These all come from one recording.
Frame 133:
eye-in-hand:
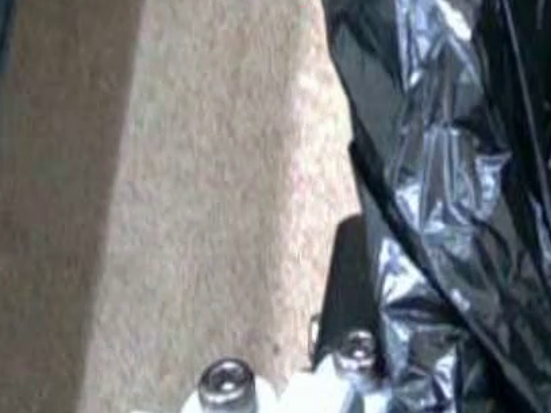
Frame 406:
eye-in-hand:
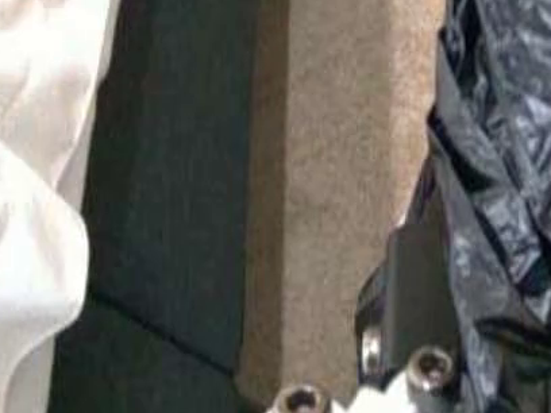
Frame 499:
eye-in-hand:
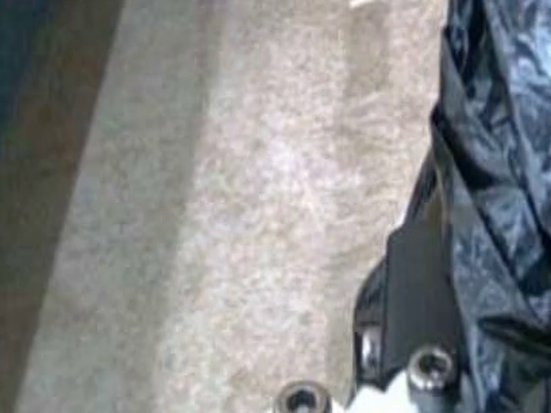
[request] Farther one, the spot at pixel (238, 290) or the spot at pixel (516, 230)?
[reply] Probably the spot at pixel (238, 290).
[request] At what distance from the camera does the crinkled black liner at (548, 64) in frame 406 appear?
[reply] Around 8.6 cm.
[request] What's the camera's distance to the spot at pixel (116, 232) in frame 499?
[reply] Roughly 70.5 cm from the viewpoint.
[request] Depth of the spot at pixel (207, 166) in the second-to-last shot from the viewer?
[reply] The camera is 44.3 cm from the spot at pixel (207, 166) in the second-to-last shot.
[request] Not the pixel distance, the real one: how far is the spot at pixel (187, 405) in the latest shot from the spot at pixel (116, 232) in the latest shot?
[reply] About 18.9 cm.
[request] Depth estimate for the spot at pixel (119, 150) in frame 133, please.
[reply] Maybe 49.1 cm.
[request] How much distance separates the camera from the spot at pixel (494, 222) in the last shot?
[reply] 9.0 cm from the camera.
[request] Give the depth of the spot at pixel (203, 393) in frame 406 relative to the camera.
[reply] Roughly 38.8 cm from the viewpoint.
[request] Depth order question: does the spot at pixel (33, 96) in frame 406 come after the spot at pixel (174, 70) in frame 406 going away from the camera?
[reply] nope
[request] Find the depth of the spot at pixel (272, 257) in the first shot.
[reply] It's 41.1 cm away.
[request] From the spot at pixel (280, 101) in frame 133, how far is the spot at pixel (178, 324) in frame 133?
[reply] They're about 12.3 cm apart.
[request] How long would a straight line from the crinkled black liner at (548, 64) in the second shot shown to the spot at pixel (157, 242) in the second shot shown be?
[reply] They're about 32.1 cm apart.
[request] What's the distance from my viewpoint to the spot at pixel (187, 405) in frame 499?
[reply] Maybe 57.1 cm.
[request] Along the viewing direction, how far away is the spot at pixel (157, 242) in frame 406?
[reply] The spot at pixel (157, 242) in frame 406 sits about 38.9 cm away.
